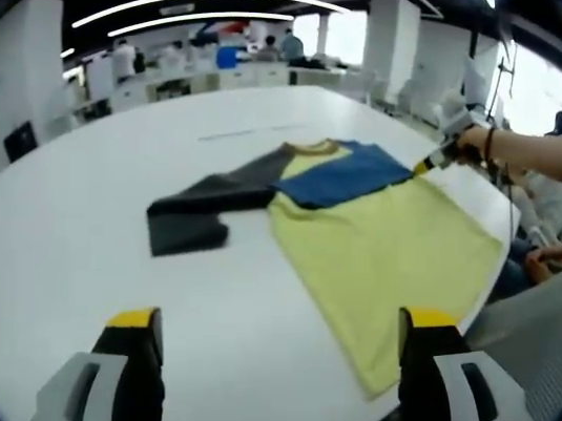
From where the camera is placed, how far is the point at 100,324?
0.495ft

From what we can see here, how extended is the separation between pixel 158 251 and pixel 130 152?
348 millimetres

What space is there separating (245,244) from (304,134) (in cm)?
36.1

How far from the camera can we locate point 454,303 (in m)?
0.192

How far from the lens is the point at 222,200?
0.291 metres

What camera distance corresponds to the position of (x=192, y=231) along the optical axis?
0.827ft

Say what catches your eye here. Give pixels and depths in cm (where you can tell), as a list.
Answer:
- yellow hem (380, 374): 14.3 cm
- grey chair (543, 327)
- white table (49, 243)

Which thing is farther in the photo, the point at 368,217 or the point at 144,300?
the point at 368,217

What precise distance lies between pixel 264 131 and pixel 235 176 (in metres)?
0.219

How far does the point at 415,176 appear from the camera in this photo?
0.398 meters

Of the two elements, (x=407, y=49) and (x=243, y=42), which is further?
(x=243, y=42)

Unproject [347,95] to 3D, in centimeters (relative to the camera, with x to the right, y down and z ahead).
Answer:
(79.4, -138.9, 234.6)

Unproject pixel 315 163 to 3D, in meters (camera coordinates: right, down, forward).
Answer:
(0.064, -0.087, 0.401)

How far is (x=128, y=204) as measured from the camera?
0.969 feet

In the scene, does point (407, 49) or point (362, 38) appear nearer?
point (407, 49)

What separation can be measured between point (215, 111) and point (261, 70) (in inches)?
73.06

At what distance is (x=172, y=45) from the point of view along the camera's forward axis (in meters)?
4.144

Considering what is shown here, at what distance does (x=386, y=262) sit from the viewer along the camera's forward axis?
0.792 ft
